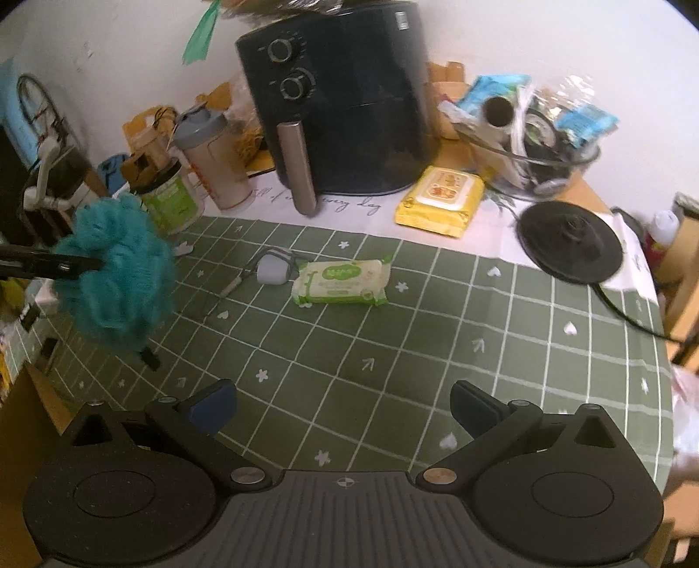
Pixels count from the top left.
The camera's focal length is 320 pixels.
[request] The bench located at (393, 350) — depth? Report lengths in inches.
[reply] About 12.3 in
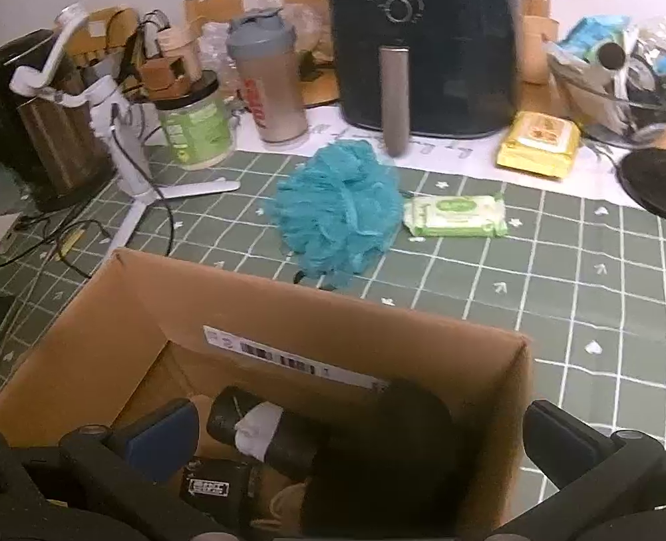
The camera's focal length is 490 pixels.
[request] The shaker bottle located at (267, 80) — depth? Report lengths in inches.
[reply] About 24.2 in
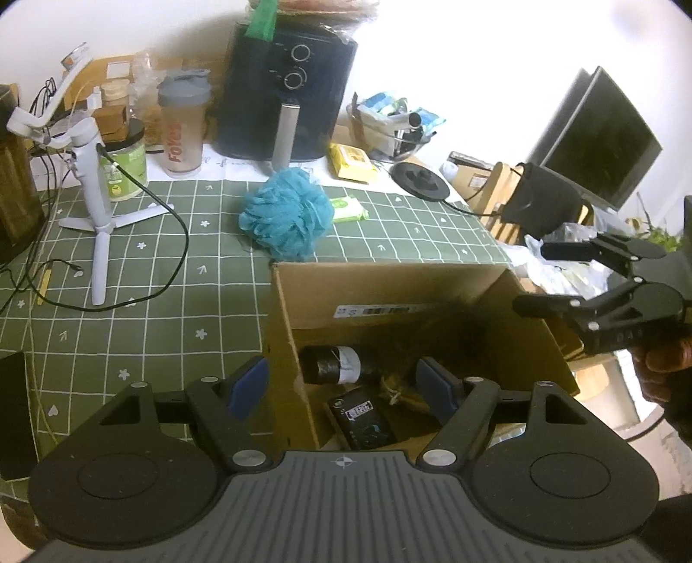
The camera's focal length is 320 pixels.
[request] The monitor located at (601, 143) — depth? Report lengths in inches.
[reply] About 38.6 in
